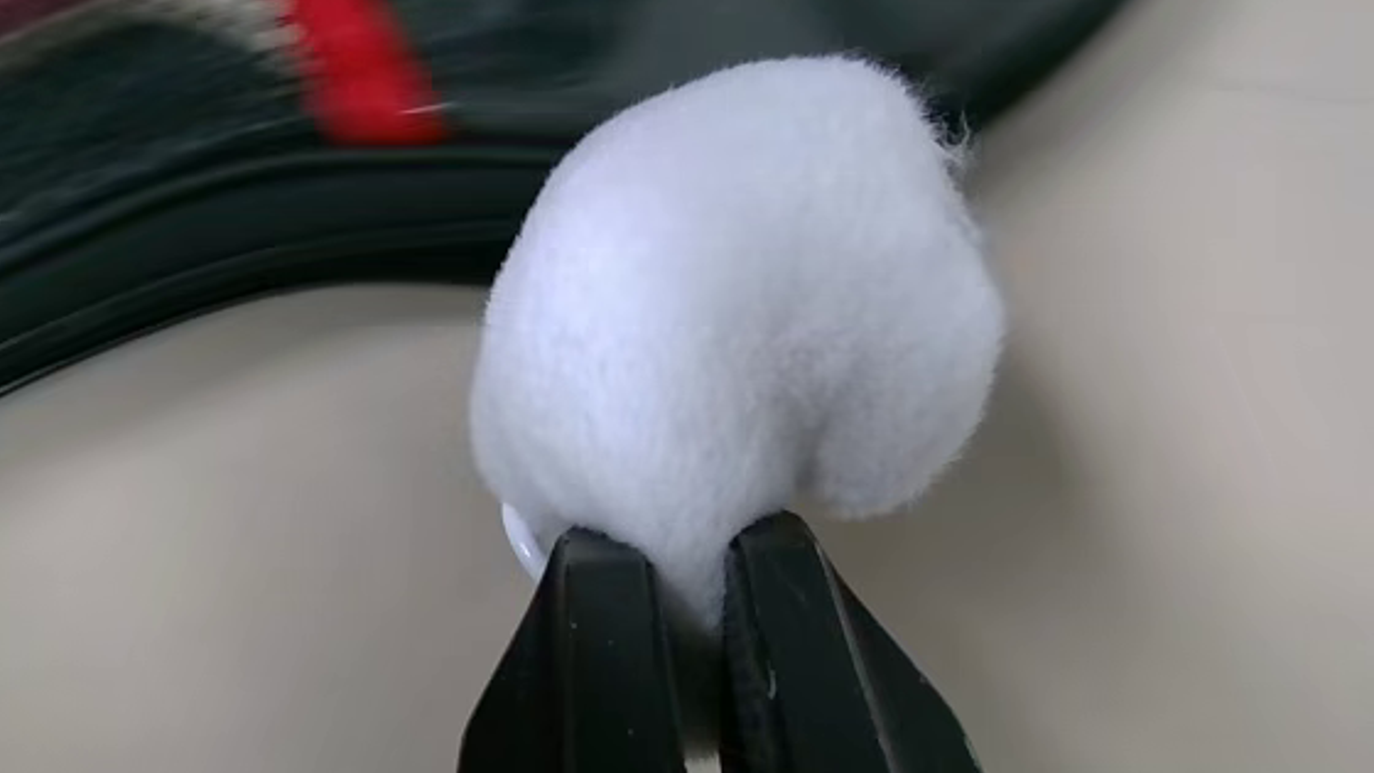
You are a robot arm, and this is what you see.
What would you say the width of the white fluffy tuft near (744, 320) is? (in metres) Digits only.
0.050
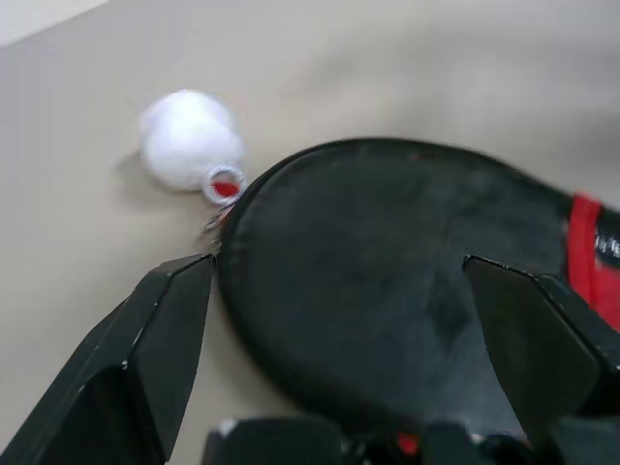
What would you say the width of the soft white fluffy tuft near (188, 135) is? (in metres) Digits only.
0.056
